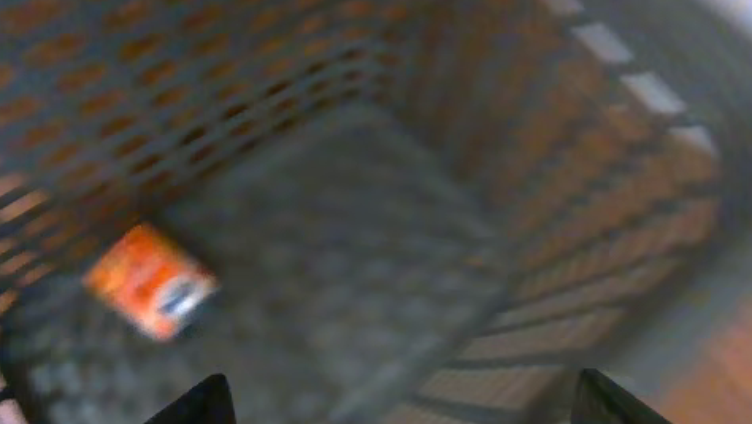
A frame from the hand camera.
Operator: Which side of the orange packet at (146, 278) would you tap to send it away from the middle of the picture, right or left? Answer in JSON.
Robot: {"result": "right"}
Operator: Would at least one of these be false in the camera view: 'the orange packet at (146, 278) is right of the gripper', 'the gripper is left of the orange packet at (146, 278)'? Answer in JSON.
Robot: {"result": "yes"}
